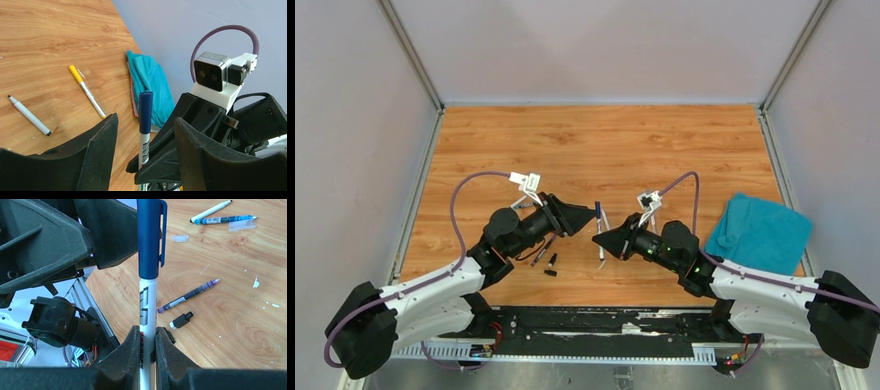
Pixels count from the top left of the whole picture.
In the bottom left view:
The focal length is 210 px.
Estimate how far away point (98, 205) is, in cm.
15.7
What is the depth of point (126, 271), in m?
0.526
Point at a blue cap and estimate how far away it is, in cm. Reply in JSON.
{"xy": [149, 235], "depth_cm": 10.2}
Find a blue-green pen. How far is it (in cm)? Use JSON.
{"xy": [224, 220], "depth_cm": 35.4}
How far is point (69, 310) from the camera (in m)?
0.410
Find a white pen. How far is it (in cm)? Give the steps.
Pixel: (211, 211)
Edge pixels: (190, 222), (231, 200)
Apparent size = sqrt((231 - 190)**2 + (222 - 200)**2) = 47 px
Actual size ~ 8.2 cm
Depth = focal length * actual size / apparent size = 210 * 8.2 / 47 = 36.6 cm
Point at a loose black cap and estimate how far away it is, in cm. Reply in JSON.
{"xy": [181, 319], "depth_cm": 32.7}
